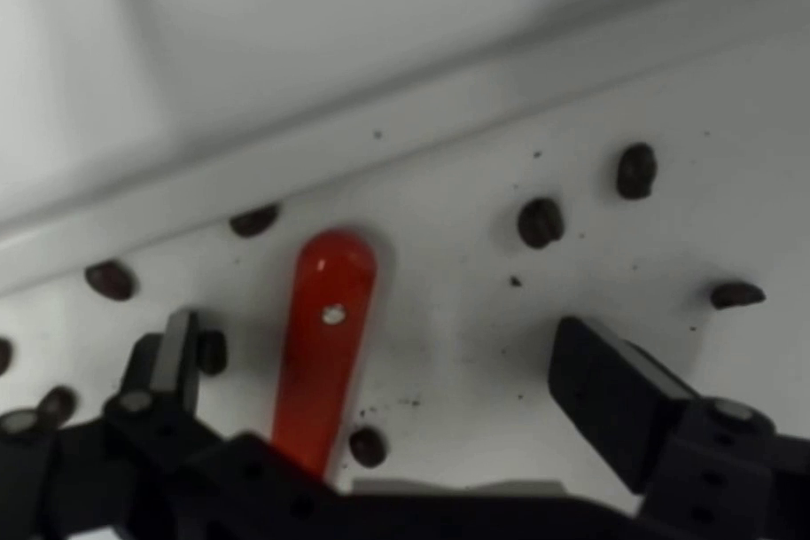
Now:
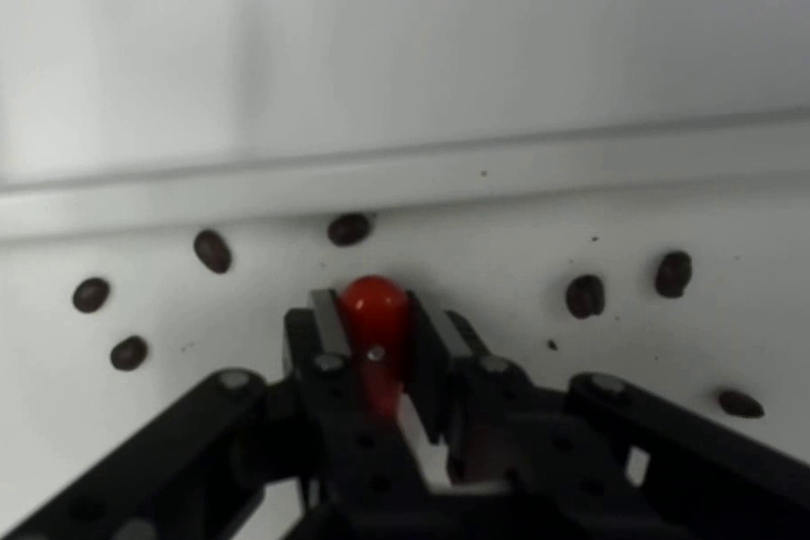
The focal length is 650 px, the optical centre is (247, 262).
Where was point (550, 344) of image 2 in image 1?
[512, 281]
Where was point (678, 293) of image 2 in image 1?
[645, 191]
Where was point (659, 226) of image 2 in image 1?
[609, 123]
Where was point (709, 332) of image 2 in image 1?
[688, 225]
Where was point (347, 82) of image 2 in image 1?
[201, 48]
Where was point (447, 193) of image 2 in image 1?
[344, 166]
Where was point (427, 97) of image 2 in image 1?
[301, 43]
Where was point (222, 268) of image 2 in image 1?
[126, 294]
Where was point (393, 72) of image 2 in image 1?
[251, 22]
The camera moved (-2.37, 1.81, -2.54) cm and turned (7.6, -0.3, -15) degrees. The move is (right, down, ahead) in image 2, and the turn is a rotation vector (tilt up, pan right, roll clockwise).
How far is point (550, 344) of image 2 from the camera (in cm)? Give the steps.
Match in image 1: (512, 281)
Lens distortion: small
With the camera's turn undone = (512, 281) rotated by (-7.6, 0.3, 15) degrees = (496, 438)
Disparity in y = 438 - 344 = 94 px
Pixels from centre = 438 - 262 = 176 px
Depth = (focal length · move down - pixels from centre · move ahead) / disparity = (650 · 1.81 - 176 · (-2.54)) / 94 = (1176.5 - (-447.04)) / 94 = 1623.54 / 94 = 17.3 cm
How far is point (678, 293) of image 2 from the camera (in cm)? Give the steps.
Match in image 1: (645, 191)
Lens distortion: small
With the camera's turn undone = (645, 191) rotated by (-7.6, 0.3, 15) degrees = (645, 383)
Disparity in y = 383 - 293 = 90 px
Pixels from centre = 383 - 262 = 121 px
Depth = (focal length · move down - pixels from centre · move ahead) / disparity = (650 · 1.81 - 121 · (-2.54)) / 90 = (1176.5 - (-307.34)) / 90 = 1483.84 / 90 = 16.5 cm
